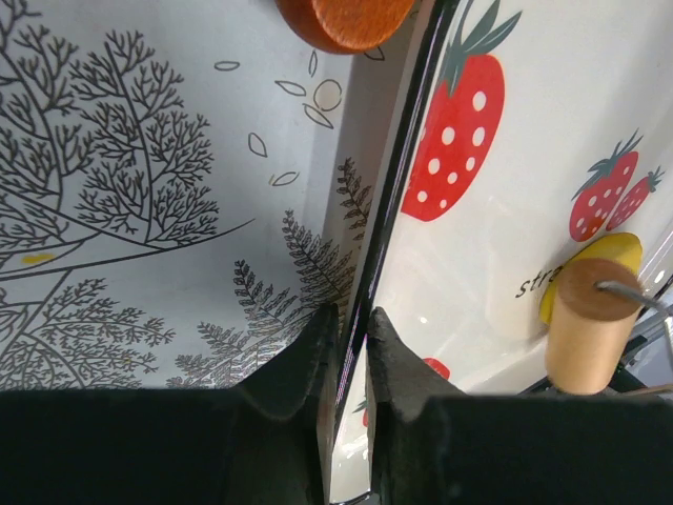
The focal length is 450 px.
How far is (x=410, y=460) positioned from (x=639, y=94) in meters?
0.19

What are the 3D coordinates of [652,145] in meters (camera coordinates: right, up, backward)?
(0.156, 0.053, -0.214)

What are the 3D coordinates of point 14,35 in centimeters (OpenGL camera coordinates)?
(-4.6, 3.1, -6.7)

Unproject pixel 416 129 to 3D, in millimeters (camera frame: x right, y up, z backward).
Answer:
(21, 32, -119)

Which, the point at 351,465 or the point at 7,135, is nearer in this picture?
the point at 7,135

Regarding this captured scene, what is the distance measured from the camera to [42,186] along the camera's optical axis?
0.08 m

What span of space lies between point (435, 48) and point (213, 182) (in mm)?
61

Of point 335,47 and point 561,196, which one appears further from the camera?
point 561,196

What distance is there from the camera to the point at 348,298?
152mm

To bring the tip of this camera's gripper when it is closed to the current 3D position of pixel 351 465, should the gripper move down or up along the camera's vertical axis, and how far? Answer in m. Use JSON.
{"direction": "down", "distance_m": 0.088}

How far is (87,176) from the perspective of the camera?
0.08 metres

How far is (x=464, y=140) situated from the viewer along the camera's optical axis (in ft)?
0.44

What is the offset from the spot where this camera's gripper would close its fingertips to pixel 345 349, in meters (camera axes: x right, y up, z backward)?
(-0.001, -0.013, -0.006)

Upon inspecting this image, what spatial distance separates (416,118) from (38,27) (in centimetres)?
8.1

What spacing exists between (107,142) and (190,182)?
0.058ft

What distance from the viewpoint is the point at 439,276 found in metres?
0.17

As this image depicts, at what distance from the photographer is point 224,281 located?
0.383ft

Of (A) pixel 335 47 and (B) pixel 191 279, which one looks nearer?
(A) pixel 335 47

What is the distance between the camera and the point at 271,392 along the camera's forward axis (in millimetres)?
76

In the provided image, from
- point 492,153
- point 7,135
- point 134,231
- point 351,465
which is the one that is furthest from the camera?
point 351,465

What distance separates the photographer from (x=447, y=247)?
0.16m

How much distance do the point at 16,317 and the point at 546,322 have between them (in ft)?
0.85

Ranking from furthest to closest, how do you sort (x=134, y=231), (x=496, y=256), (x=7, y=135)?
(x=496, y=256), (x=134, y=231), (x=7, y=135)

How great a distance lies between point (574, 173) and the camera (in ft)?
0.61

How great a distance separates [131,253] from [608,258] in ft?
0.80

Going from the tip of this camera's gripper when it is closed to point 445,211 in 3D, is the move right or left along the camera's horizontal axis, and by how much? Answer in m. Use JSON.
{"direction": "right", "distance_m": 0.032}

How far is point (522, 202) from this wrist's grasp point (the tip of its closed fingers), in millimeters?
84
